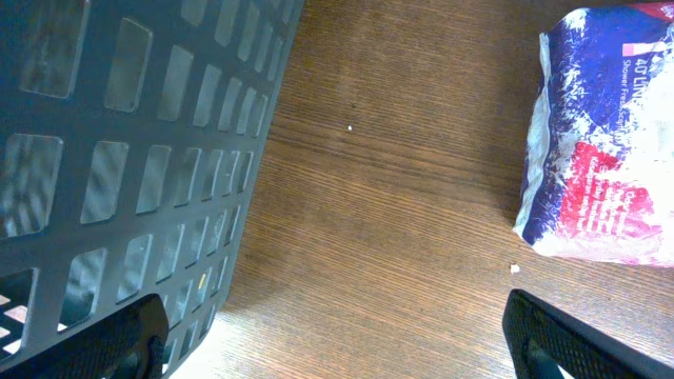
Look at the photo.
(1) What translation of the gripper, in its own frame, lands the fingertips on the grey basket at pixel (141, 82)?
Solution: Left 6.4 centimetres, up 5.5 centimetres, forward 4.5 centimetres
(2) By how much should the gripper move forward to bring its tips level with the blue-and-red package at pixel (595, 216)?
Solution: 7.9 centimetres
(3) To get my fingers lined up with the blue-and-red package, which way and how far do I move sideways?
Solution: Right 13.2 centimetres
